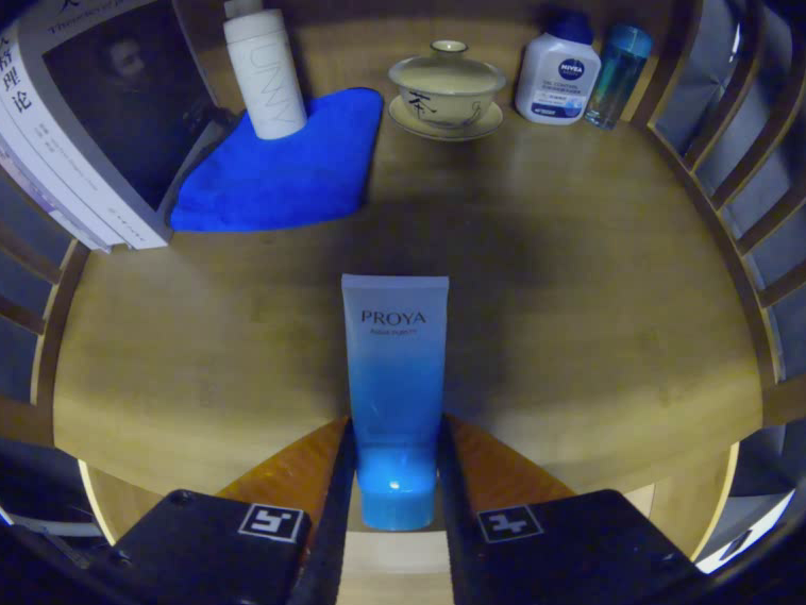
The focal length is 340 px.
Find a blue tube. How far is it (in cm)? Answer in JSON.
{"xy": [396, 366], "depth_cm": 11.2}
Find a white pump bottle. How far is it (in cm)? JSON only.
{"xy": [263, 56], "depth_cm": 16.7}
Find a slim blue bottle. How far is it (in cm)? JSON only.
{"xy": [618, 72], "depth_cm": 19.2}
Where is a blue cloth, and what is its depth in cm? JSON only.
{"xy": [284, 170], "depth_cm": 20.3}
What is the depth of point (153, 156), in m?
0.173
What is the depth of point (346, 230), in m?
0.200
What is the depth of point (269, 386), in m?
0.155
